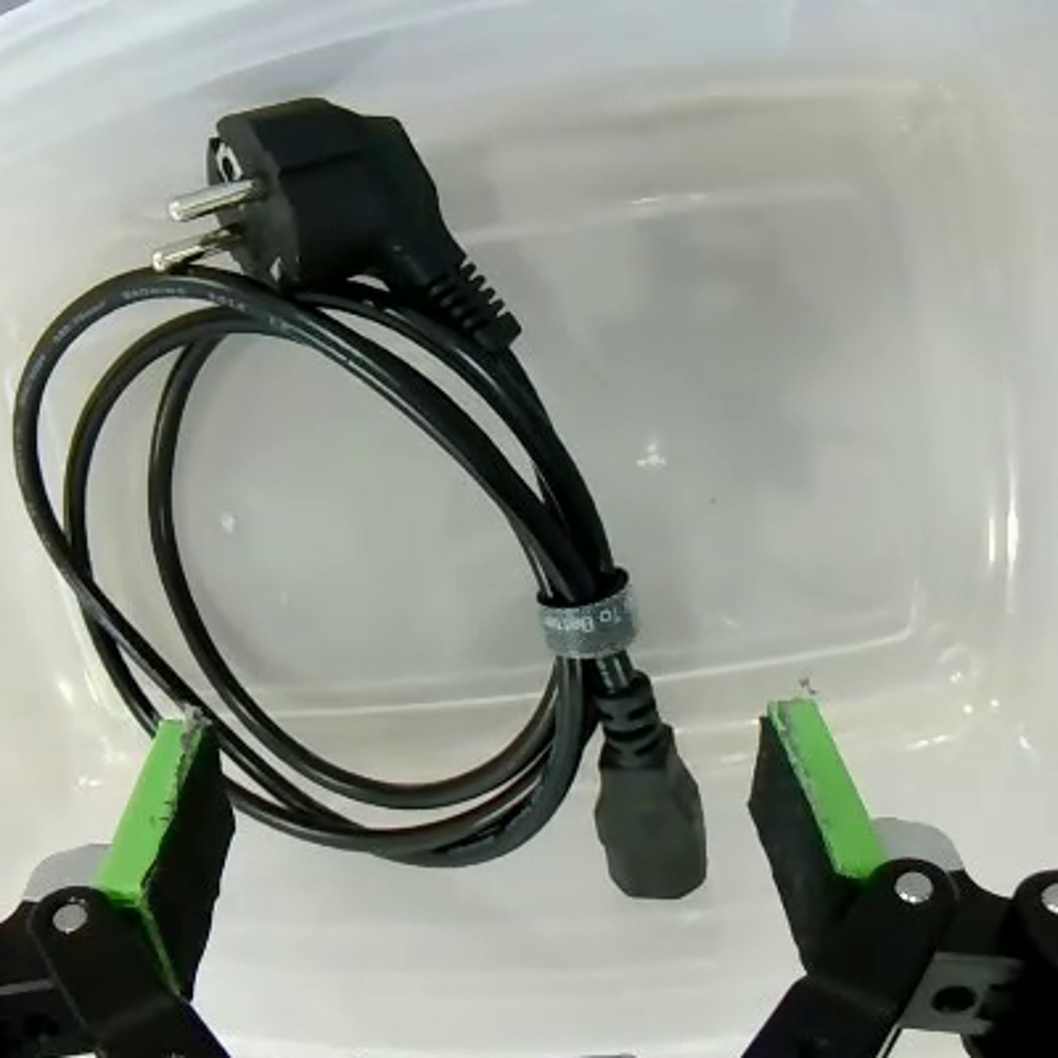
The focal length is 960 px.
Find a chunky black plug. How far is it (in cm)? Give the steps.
Position in the image: (345, 210)
Endpoints: (353, 276), (396, 123)
Size in pixels = sqrt((396 - 353)^2 + (276 - 123)^2) = 159 px
True size: about 3.3 cm
Distance = focal length * true size / size in pixels = 960 * 3.3 / 159 = 19.9 cm
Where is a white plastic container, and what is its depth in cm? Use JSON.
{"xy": [879, 173], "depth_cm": 20.5}
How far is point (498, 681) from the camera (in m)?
0.26
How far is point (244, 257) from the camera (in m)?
0.20
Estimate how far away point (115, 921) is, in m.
0.09
